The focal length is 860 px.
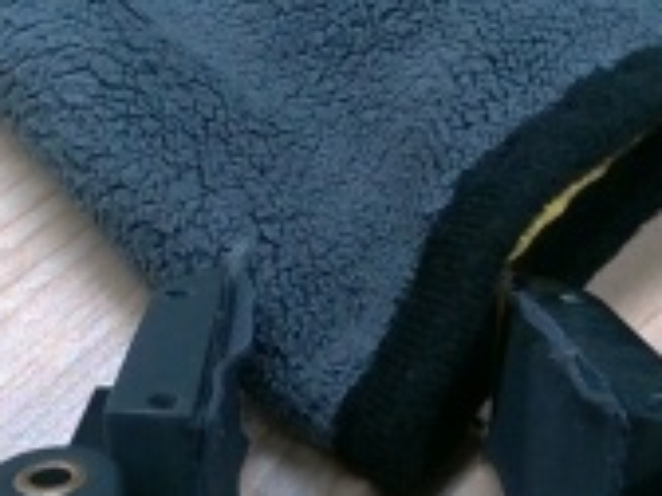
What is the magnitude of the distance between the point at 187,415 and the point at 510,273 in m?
0.045

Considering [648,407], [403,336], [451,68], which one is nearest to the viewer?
[648,407]

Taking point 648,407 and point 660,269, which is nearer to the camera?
point 648,407

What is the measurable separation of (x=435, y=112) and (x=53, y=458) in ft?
0.244

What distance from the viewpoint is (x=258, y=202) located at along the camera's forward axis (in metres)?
0.108

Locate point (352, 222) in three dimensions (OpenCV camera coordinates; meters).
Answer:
(0.003, -0.003, 0.107)

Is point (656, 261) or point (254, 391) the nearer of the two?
point (254, 391)

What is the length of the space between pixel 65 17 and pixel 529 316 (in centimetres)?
8.0

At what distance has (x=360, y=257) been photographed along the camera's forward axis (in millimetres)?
104

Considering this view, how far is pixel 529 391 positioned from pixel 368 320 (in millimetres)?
21

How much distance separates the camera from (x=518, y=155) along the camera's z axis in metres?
0.103

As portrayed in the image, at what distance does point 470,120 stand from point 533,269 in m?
0.024

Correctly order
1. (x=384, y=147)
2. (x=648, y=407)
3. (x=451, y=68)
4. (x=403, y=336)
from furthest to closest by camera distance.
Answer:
(x=451, y=68) → (x=384, y=147) → (x=403, y=336) → (x=648, y=407)

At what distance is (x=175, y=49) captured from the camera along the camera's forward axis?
0.126m

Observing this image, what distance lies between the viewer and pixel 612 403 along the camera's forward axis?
71mm

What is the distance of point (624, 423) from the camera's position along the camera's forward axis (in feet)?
0.225

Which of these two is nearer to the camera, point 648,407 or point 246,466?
point 648,407

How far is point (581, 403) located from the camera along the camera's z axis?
7.5 cm

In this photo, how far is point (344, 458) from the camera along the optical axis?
101mm

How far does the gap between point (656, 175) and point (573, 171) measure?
0.039 metres

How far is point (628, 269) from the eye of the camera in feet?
0.420

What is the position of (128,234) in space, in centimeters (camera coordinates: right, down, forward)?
(-2.6, -0.2, 10.9)

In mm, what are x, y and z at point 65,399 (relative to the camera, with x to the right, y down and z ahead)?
(-36, 20, 111)
